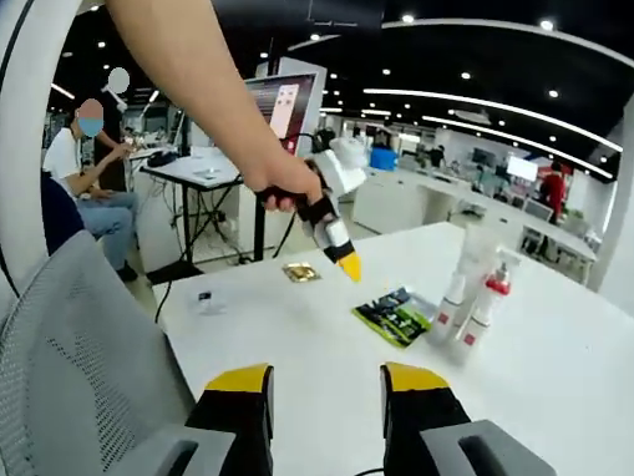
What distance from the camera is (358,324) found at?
384 mm

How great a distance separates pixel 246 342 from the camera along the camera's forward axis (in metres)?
0.320

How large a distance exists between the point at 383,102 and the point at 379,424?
5.657 metres

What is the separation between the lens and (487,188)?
4550mm

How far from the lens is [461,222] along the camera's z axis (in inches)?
143.38

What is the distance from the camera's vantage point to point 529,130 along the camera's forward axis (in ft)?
12.986

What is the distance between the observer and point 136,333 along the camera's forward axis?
0.234 m

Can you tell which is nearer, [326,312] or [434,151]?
[326,312]

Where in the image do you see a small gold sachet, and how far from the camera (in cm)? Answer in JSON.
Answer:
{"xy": [298, 273], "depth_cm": 51.3}

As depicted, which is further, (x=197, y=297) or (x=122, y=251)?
(x=122, y=251)

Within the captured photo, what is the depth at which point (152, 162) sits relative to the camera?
1.850 ft

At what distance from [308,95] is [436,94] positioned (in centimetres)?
499.7

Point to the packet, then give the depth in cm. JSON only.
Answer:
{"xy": [396, 313], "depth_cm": 41.7}

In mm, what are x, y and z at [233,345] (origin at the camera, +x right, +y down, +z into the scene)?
(-109, 138, 310)

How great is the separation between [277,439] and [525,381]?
363 millimetres

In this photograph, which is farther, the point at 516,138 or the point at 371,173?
the point at 516,138

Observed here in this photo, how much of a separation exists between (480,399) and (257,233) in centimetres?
75.6

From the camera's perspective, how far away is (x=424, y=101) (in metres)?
4.592

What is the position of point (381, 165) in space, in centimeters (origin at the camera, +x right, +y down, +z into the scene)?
(77.6, -89.0, 305.0)

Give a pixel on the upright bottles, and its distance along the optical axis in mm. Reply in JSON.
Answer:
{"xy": [478, 320], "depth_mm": 282}

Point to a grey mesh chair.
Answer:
(75, 368)
